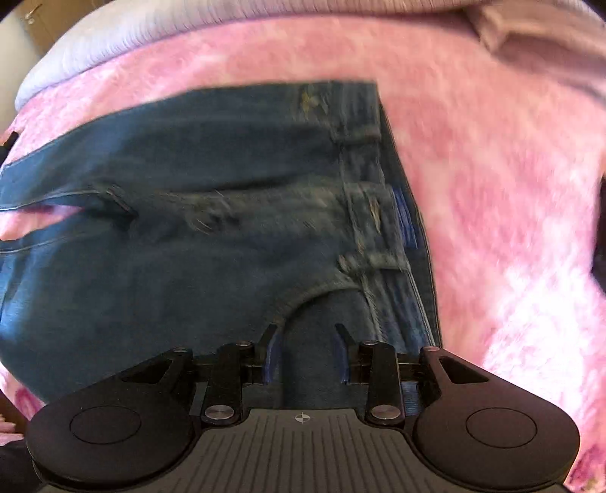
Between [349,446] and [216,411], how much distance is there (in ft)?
0.10

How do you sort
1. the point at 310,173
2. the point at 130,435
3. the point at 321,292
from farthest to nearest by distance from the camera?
the point at 310,173 > the point at 321,292 > the point at 130,435

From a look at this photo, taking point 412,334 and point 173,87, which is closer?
point 412,334

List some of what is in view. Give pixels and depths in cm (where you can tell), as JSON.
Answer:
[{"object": "pale quilt", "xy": [151, 34]}, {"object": "pink fleece blanket", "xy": [493, 159], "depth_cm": 24.8}]

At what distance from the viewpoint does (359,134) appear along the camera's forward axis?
248 mm

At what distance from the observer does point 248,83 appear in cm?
27.9

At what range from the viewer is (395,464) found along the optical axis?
0.141 ft

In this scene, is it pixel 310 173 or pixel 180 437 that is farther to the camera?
pixel 310 173

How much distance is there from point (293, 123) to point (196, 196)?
0.12 metres

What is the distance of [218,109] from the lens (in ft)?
0.87

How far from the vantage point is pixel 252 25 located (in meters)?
0.33

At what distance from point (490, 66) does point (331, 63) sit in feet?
1.03

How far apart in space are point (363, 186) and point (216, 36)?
34.3 centimetres

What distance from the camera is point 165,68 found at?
0.30 metres

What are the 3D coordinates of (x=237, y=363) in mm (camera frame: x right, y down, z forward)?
(-18, 31, 83)

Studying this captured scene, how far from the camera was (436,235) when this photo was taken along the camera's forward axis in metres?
0.22

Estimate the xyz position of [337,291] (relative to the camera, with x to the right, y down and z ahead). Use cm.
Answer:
(2.7, 1.9, 17.9)

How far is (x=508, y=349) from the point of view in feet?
0.61
